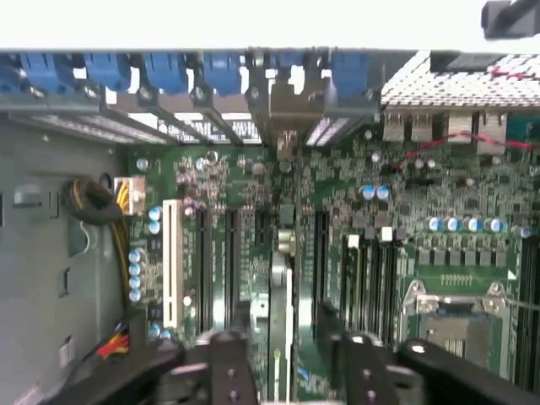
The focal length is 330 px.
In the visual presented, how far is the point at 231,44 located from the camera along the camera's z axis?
0.079m

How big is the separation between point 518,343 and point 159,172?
0.280 metres

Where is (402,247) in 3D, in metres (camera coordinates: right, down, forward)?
(0.092, 0.029, 0.230)

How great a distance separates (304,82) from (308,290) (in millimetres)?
155

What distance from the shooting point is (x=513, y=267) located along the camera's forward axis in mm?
228

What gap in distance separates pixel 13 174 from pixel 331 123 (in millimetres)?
140

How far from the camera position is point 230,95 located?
12.0 centimetres

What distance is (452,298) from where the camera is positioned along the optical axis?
0.227 meters

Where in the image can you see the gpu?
[280, 312]

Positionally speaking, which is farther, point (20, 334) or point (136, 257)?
point (136, 257)

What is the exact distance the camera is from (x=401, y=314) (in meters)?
0.232

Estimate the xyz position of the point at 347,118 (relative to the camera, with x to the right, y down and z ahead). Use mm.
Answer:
(31, -35, 132)

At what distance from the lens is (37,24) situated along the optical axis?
0.080 meters

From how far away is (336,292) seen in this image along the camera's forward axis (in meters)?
0.233

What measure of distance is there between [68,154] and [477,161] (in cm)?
25.6

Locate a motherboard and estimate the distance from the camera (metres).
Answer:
(404, 219), 0.229 metres

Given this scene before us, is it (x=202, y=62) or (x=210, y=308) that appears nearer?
(x=202, y=62)

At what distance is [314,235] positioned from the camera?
0.759 feet

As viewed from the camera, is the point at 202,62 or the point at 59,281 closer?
the point at 202,62
